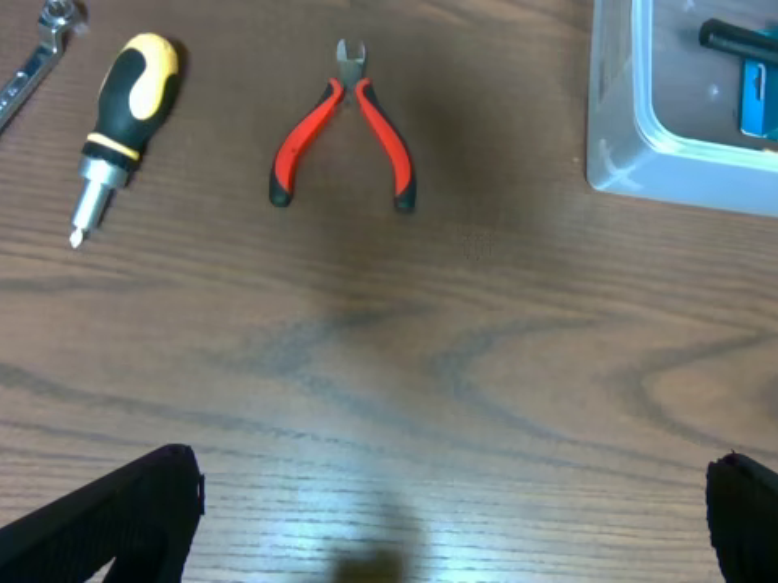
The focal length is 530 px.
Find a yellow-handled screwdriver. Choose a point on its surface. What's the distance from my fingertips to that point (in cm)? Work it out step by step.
Where the fingertips would meet: pixel (452, 478), depth ≈ 9.5 cm
Yellow-handled screwdriver: pixel (141, 81), depth ≈ 27.1 cm
Forward = object depth - fingertip depth = 27.1 - 9.5 = 17.6 cm
Right of the fingertips ≈ -16.3 cm
Down from the fingertips ≈ -14.3 cm
Total distance = sqrt(forward^2 + right^2 + down^2) = sqrt(17.6^2 + (-16.3)^2 + (-14.3)^2) = 27.9 cm
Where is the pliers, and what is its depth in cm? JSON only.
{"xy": [350, 81], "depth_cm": 31.4}
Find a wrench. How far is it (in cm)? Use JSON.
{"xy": [52, 33], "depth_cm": 28.8}
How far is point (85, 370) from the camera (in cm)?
27.3
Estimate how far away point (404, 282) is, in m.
0.303
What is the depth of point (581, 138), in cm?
33.0
